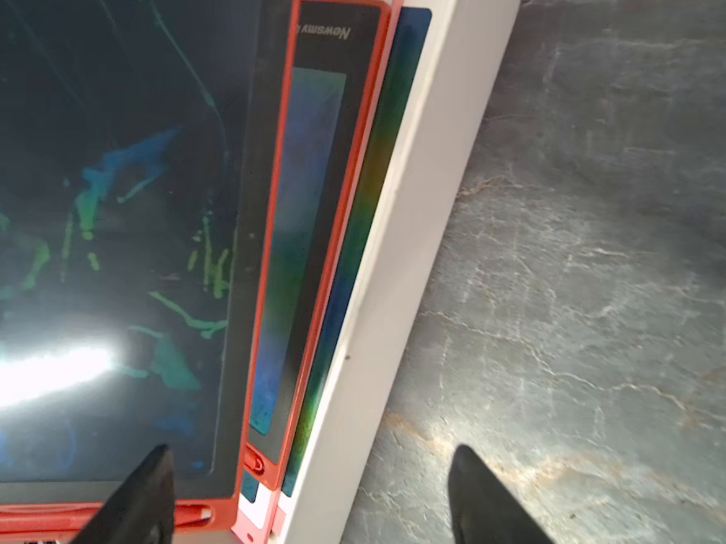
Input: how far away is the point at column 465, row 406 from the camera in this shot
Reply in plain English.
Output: Estimated at 190 millimeters.
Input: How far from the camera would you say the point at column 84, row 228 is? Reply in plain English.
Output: Looks like 110 millimeters.
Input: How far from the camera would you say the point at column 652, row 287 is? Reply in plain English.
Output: I'd say 155 millimeters.
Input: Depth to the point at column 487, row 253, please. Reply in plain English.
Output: Somewhere near 179 millimeters.
